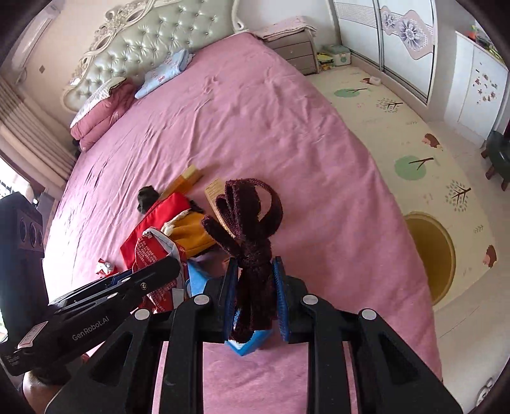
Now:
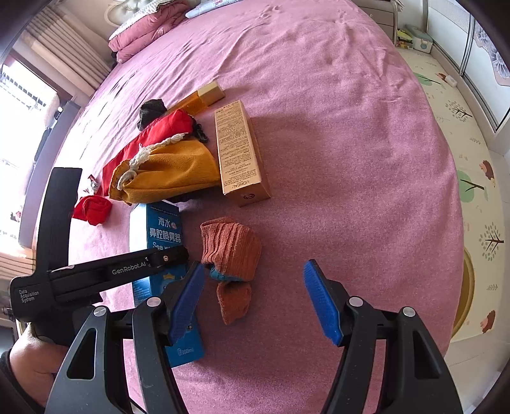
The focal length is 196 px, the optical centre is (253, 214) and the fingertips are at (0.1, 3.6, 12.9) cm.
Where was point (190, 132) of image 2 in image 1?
[190, 207]
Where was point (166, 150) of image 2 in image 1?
[182, 223]
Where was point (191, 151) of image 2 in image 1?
[200, 220]
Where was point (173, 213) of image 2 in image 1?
[196, 265]
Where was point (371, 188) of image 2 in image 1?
[318, 206]
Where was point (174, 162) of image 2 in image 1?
[191, 230]
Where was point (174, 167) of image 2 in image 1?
[192, 234]
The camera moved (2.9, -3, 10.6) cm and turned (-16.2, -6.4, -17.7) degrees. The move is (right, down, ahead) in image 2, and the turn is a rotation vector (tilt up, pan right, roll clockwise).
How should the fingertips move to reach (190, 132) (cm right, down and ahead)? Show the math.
Match in image 1: (190, 207)
Lens distortion: too large to triangulate
Depth ~ 23.7 cm
Right of the camera ~ -8.5 cm
Down from the camera ~ -11.0 cm
Offset = (right, down, depth) - fingertips = (-8.5, -11.0, 23.7) - (0.1, 3.6, 12.9) = (-8.6, -14.6, 10.8) cm
Would the fingertips close on that exact spot? no
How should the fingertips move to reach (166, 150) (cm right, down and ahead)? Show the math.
Match in image 1: (182, 223)
Lens distortion: too large to triangulate
Depth ~ 20.7 cm
Right of the camera ~ -10.3 cm
Down from the camera ~ -7.6 cm
Offset = (right, down, depth) - fingertips = (-10.3, -7.6, 20.7) - (0.1, 3.6, 12.9) = (-10.4, -11.2, 7.8) cm
Would the fingertips close on that exact spot? no
